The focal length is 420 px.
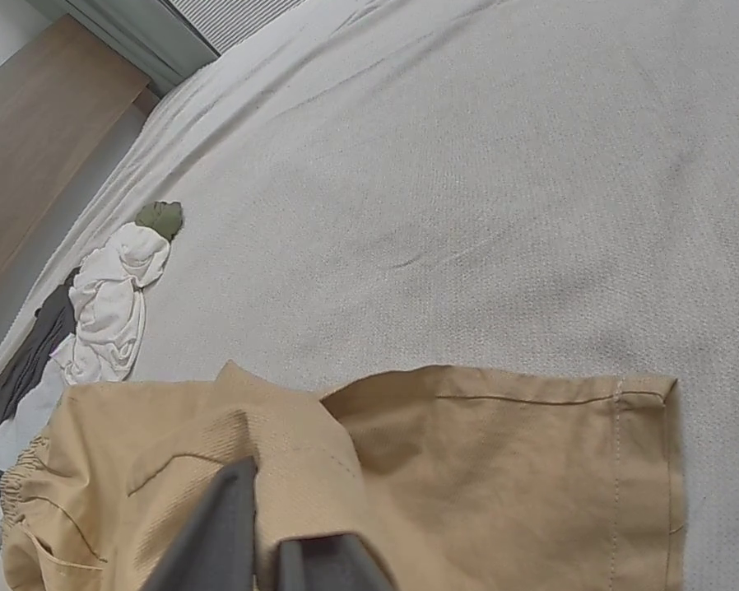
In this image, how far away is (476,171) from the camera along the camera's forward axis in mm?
291

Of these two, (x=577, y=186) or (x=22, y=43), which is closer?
(x=577, y=186)

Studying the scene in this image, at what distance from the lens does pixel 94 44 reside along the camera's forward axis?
107.6cm

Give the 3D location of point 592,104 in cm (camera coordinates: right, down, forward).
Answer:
(15.6, -12.1, 26.2)

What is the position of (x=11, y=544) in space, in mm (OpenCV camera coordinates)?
(-228, 183, 204)

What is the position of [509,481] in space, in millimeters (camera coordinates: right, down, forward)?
(61, 78, 178)

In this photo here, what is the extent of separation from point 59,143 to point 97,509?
1.17 metres

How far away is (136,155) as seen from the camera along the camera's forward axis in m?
1.00

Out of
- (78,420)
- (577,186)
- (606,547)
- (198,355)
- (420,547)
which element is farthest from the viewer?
(198,355)

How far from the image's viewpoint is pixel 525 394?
0.634ft

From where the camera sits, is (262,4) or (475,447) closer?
(475,447)

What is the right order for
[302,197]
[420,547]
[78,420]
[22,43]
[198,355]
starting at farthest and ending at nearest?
[22,43] → [302,197] → [198,355] → [78,420] → [420,547]

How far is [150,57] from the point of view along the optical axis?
1.15m

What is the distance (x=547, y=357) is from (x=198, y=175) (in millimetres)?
576

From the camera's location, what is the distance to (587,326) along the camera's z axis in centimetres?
19.7

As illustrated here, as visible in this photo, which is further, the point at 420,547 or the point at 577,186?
the point at 577,186

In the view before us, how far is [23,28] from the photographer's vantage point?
92.8 cm

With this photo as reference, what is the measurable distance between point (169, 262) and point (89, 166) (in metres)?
0.94

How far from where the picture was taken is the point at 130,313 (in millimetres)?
448

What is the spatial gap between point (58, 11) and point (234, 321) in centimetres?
146.4

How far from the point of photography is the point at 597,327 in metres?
0.19

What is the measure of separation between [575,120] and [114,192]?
39.48 inches

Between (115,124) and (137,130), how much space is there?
9.5 centimetres
